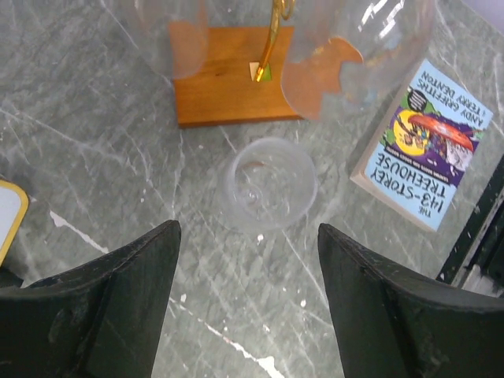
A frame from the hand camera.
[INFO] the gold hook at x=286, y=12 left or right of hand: right
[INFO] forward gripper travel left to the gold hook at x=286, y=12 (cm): 24.4
